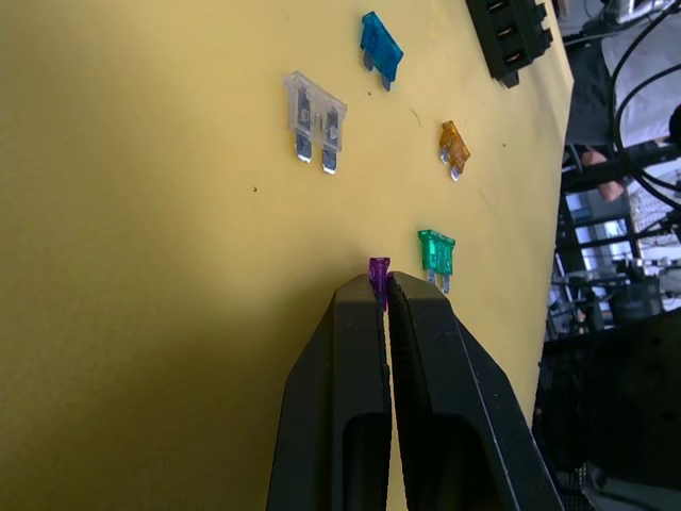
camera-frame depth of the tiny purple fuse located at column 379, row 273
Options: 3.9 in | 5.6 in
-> 3.9 in
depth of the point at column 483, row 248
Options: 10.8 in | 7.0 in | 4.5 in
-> 7.0 in
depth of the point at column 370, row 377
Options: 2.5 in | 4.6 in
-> 2.5 in
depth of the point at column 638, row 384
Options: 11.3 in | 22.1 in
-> 11.3 in
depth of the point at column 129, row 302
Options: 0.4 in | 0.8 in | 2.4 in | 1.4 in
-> 2.4 in
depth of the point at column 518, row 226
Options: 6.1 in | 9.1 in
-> 9.1 in
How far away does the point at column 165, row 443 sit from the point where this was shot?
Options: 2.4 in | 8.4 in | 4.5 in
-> 2.4 in
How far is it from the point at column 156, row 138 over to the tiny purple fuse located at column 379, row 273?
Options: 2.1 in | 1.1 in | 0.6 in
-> 2.1 in
